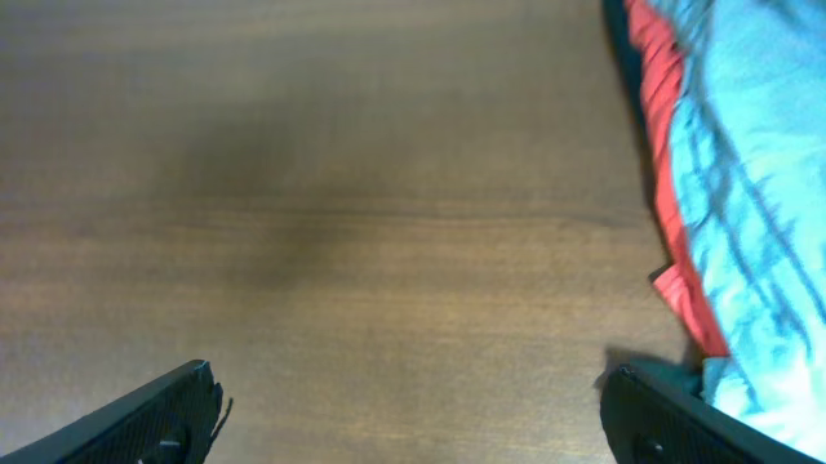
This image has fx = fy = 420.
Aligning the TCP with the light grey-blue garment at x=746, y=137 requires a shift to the right.
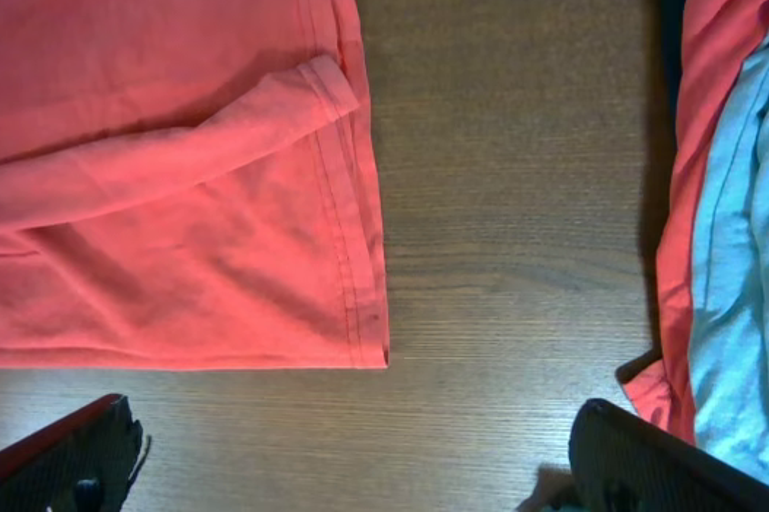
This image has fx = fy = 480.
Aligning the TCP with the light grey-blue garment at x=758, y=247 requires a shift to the right.
